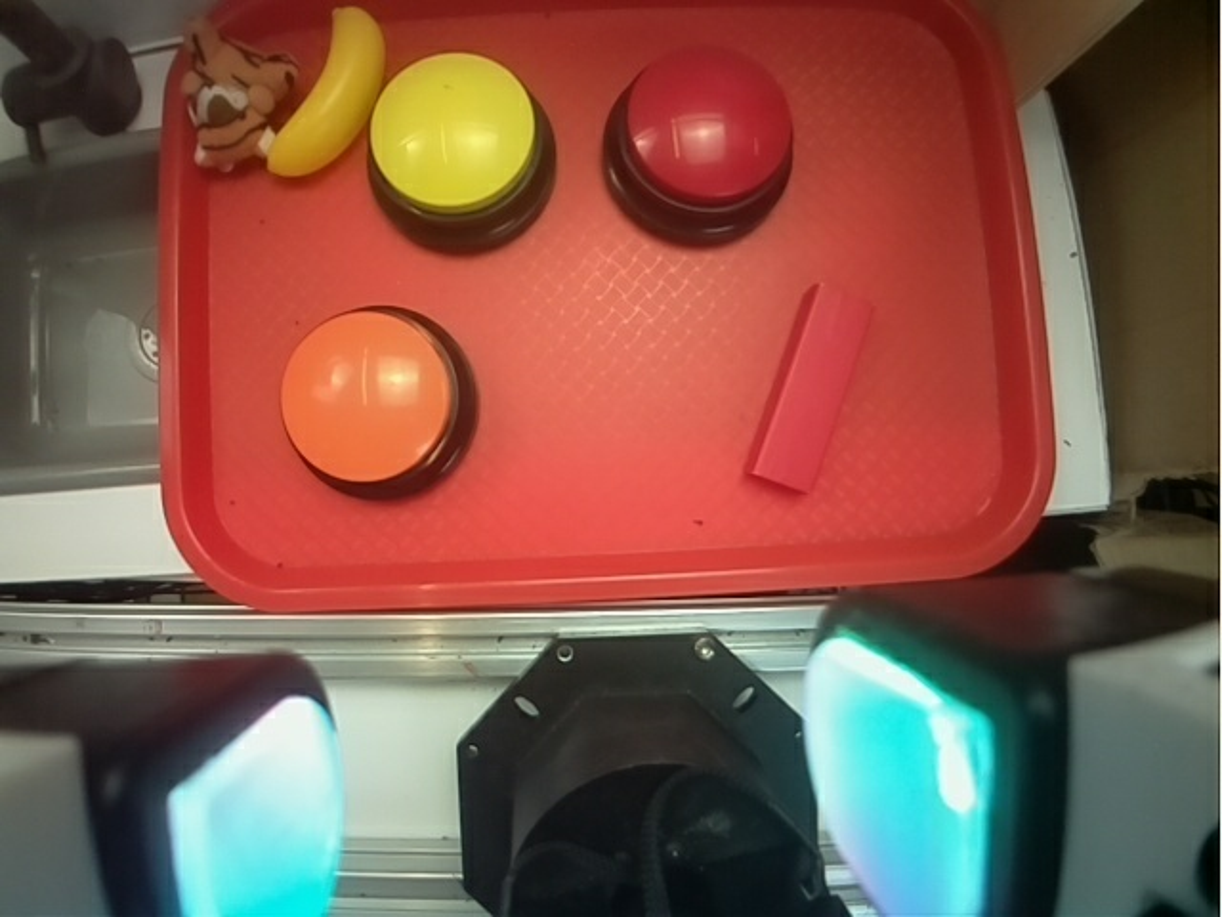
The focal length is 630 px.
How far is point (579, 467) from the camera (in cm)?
29.7
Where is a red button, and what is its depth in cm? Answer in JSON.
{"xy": [701, 134], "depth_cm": 26.4}
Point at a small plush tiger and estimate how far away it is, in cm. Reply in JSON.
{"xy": [235, 98], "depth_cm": 27.8}
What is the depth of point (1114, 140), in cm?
27.7
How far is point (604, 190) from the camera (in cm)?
30.0
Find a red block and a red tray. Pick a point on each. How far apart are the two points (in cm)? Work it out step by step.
Red block: at (812, 386), depth ≈ 28.7 cm
Red tray: at (590, 535), depth ≈ 29.6 cm
Gap in the image plane ≈ 12.2 cm
Depth gap = 29.6 − 28.7 = 0.9 cm
Total distance = √(gap in the image plane² + depth gap²) = √(12.2² + 0.9²) = 12.2 cm
